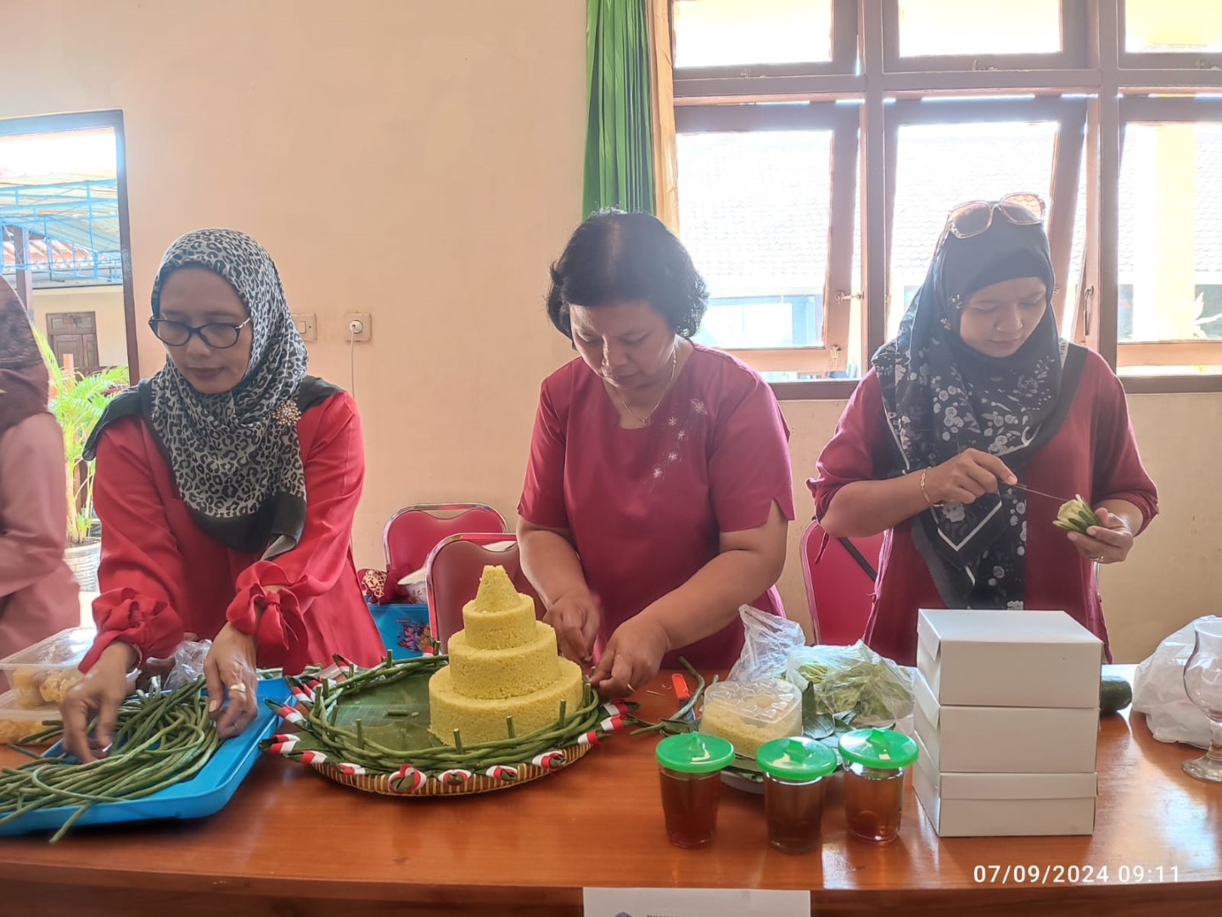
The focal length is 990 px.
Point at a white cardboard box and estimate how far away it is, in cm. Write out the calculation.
Location: (1003, 802)
Opposite edges: (918, 797), (1094, 810)
Apparent size = √((1094 − 918)² + (810 − 797)²) = 176 px
True size ≈ 17.4 cm
Depth = focal length × true size / apparent size = 990 × 17.4 / 176 = 97.9 cm
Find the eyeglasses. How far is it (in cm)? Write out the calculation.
Location: (985, 210)
Opposite edges: (942, 230), (1043, 202)
Apparent size = √((1043 − 942)² + (230 − 202)²) = 105 px
True size ≈ 15.4 cm
Depth = focal length × true size / apparent size = 990 × 15.4 / 105 = 145.2 cm
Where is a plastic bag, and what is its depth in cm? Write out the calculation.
Location: (852, 683)
Opposite edges: (787, 666), (911, 702)
Apparent size = √((911 − 787)² + (702 − 666)²) = 129 px
True size ≈ 15.2 cm
Depth = focal length × true size / apparent size = 990 × 15.2 / 129 = 116.7 cm
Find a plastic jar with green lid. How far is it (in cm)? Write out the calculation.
Location: (794, 791)
Opposite edges: (793, 852), (797, 738)
Apparent size = √((797 − 793)² + (852 − 738)²) = 114 px
True size ≈ 11.0 cm
Depth = focal length × true size / apparent size = 990 × 11.0 / 114 = 95.5 cm
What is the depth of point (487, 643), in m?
1.120
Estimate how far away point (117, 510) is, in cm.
147.5
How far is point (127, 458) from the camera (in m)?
1.518
